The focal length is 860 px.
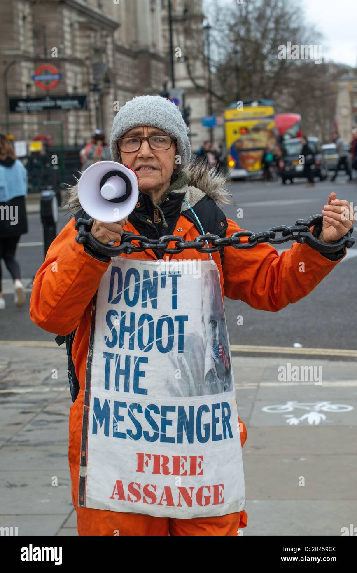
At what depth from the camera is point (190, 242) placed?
246 cm

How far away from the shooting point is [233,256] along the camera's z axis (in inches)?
105

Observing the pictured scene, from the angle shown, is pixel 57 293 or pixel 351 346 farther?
pixel 351 346

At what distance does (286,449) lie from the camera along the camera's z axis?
4598 mm

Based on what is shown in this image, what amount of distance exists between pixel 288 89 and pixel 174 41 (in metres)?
11.1

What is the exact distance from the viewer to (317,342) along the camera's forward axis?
7.18 m

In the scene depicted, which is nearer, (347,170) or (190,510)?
(190,510)

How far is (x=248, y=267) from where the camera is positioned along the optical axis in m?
2.69

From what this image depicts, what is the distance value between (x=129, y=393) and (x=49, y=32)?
53.9 metres

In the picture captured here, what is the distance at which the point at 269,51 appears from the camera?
68125 millimetres

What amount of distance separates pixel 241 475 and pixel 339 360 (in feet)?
13.7

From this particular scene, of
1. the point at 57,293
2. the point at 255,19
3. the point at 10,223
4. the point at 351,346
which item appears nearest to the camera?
the point at 57,293

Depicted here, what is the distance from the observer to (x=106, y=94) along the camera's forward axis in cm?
6288

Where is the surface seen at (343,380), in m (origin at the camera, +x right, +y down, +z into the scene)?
(1.13, 0.64, 5.88)

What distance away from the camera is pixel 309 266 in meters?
2.58

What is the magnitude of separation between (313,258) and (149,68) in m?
76.5

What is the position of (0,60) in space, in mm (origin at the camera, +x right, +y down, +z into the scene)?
(-10364, -13159, 50125)

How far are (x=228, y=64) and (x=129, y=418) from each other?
68.6m

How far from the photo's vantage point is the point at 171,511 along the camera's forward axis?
241 centimetres

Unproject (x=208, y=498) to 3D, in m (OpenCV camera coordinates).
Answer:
(0.08, 0.60, 2.42)

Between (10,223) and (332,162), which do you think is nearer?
(10,223)

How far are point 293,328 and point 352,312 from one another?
87 cm

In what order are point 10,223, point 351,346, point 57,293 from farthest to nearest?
point 10,223 > point 351,346 > point 57,293
